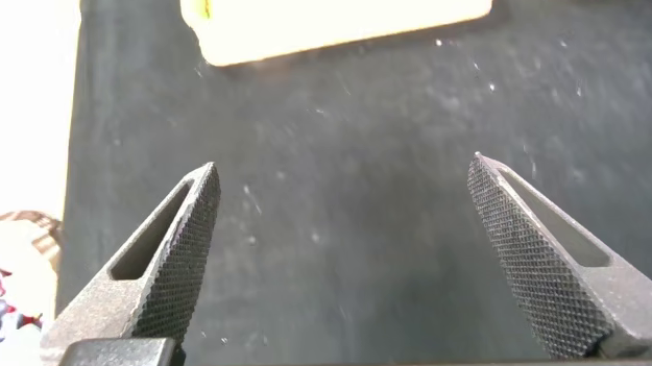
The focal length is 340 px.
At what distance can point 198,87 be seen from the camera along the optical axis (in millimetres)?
433

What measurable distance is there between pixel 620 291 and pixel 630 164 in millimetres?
412

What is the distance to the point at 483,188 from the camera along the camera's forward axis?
11.7 centimetres

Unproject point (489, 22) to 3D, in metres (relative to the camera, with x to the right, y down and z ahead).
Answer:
(0.222, -0.218, 0.458)

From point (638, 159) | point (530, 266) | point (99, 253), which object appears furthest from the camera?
point (638, 159)

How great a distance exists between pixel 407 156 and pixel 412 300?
15.6 centimetres

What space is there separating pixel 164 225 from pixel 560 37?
0.538 meters

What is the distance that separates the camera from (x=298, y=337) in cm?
32.0

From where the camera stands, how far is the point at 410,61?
439 millimetres

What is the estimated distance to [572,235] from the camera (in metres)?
0.087

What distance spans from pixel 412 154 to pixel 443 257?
4.65 inches

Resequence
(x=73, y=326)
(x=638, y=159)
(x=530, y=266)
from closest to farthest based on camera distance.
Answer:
(x=73, y=326) → (x=530, y=266) → (x=638, y=159)

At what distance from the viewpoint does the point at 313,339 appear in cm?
31.9

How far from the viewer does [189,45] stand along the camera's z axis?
0.460 m

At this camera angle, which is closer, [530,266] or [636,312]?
[636,312]

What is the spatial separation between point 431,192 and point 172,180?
294 millimetres

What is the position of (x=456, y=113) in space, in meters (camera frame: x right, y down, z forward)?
(0.156, -0.084, 0.408)

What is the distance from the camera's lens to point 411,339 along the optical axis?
31.8 cm

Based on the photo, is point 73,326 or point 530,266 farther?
point 530,266

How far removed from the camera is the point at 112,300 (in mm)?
72

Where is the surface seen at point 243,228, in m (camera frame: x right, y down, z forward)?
(-0.089, 0.050, 0.361)

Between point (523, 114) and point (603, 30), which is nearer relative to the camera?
point (523, 114)

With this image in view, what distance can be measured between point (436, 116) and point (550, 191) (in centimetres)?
14.7
